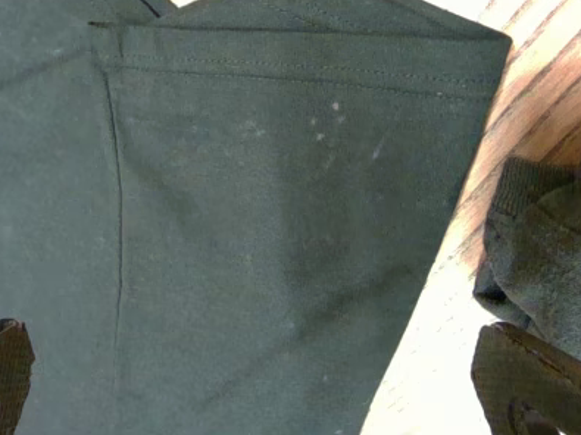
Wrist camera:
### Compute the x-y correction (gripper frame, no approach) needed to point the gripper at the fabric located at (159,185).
45 millimeters to the left / 30 millimeters down

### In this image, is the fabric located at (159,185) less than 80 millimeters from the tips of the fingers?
No

